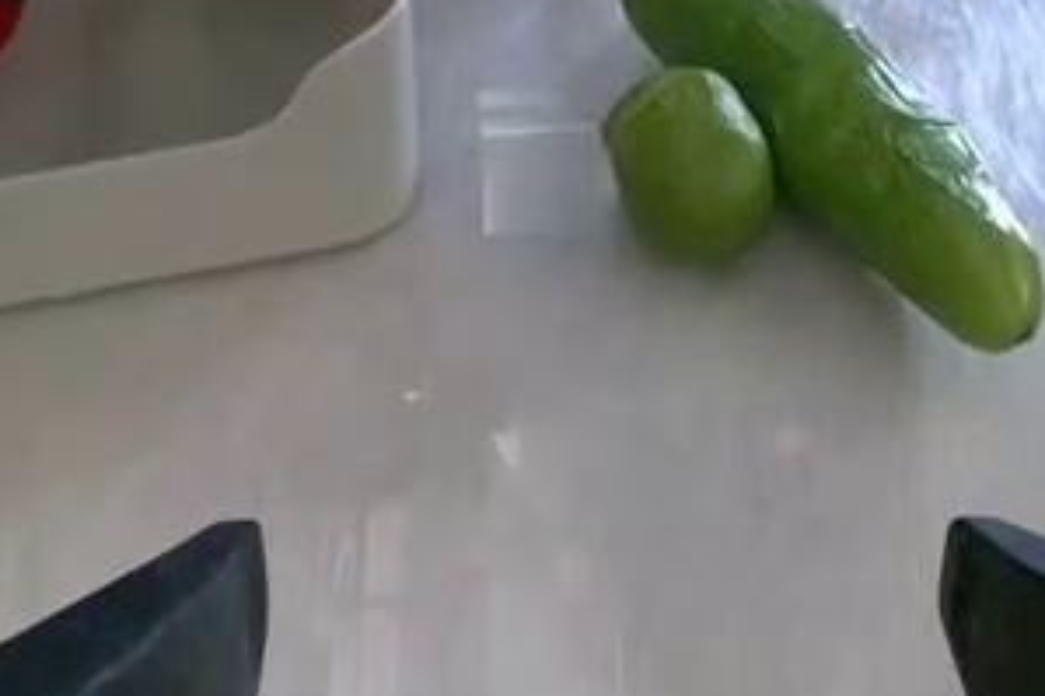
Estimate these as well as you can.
Q: Edge to edge, how wide is the lime at [693, 173] in inches?
A: 1.6 inches.
Q: Find the depth of the basket at [253, 162]. Report lengths in inches.
A: 11.8 inches.
Q: From this vantage point, how far off is the lime at [693, 173] in inches?
A: 11.9 inches.
Q: what depth is the cucumber at [882, 166] at
Report lengths in inches.
A: 11.6 inches.
